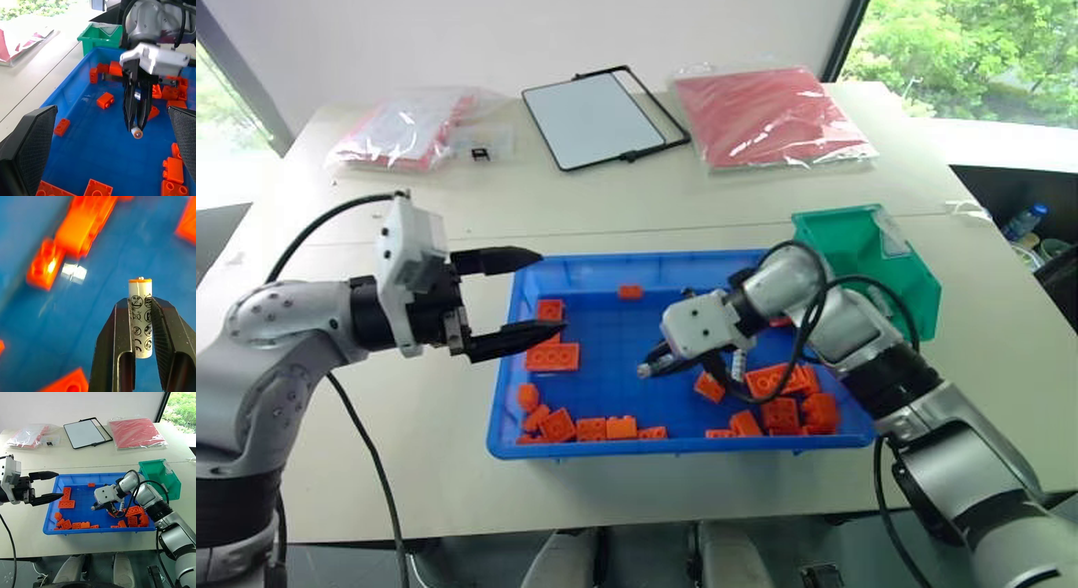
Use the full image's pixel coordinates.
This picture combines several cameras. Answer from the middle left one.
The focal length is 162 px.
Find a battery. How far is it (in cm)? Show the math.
Location: (139, 314)
Endpoints: (140, 277), (140, 358)
Apparent size = 358 − 277 = 81 px
Actual size ≈ 5.1 cm
Distance = focal length × actual size ÷ apparent size = 162 × 5.1 ÷ 81 = 10.2 cm
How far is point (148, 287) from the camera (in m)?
0.096
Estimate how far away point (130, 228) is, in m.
0.156
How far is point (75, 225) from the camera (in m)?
0.133
